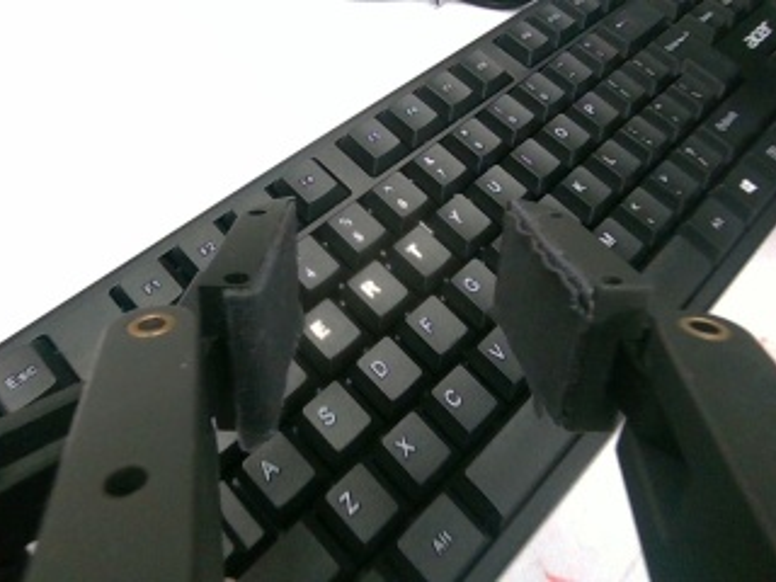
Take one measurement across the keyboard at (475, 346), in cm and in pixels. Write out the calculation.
Actual size ~ 13.1 cm
Edge pixels: (335, 127), (566, 488)
Size in the image = sqrt((566 - 335)**2 + (488 - 127)**2) = 429 px
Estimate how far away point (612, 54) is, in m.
0.21
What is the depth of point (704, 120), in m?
0.20
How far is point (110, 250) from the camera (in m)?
0.17
